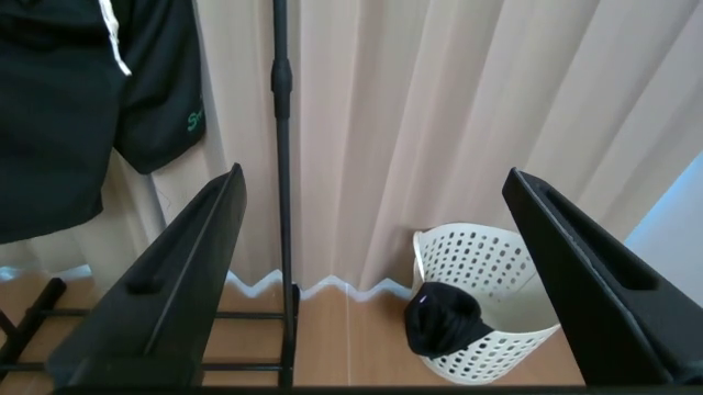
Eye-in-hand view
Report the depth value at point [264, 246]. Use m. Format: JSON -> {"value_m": 1.142}
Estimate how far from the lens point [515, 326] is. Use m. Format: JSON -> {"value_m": 1.109}
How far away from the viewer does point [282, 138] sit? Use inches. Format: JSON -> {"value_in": 24.6}
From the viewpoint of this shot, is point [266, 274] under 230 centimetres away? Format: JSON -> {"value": true}
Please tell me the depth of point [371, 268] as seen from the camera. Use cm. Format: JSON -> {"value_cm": 116.7}
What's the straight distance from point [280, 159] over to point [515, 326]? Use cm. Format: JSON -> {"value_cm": 91.7}
